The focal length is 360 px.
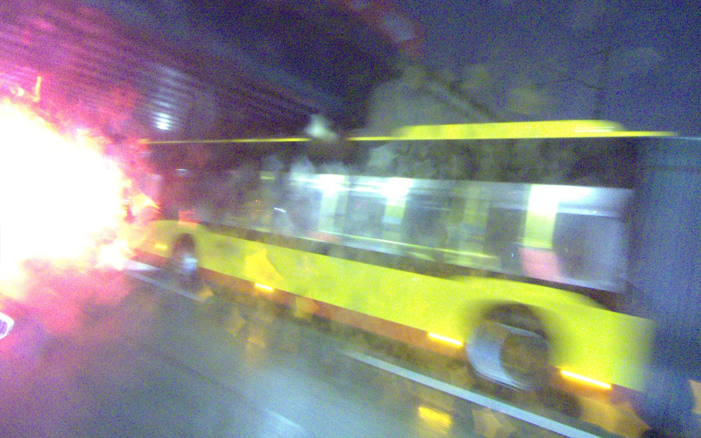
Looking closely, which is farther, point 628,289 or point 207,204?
point 207,204

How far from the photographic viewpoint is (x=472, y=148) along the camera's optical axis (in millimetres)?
4311

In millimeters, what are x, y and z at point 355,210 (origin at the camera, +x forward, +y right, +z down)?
(4912, 44, -248)

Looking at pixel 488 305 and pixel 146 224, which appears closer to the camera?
pixel 488 305

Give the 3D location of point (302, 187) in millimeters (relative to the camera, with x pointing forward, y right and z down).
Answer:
(7664, -1058, -837)

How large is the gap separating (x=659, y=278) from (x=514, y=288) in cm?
122

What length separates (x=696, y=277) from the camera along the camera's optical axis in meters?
3.15

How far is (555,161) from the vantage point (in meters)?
3.73

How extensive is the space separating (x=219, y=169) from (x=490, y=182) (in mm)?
4605

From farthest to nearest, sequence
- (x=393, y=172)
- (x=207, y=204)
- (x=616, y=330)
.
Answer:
(x=207, y=204)
(x=393, y=172)
(x=616, y=330)

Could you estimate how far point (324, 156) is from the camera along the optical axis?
5183 mm

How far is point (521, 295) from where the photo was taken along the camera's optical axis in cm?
381

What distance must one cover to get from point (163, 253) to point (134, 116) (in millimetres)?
12739

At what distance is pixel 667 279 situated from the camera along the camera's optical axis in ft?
10.6

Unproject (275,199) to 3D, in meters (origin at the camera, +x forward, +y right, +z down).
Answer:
(8.45, -1.79, -0.66)

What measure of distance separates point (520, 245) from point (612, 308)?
38.4 inches

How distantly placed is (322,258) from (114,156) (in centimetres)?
2632

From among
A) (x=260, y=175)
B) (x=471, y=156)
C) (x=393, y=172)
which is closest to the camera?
(x=471, y=156)

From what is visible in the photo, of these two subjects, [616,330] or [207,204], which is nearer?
[616,330]

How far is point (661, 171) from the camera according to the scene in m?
3.27

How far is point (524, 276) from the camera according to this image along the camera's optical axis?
3852mm

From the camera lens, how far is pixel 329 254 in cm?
514

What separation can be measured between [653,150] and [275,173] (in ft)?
15.7
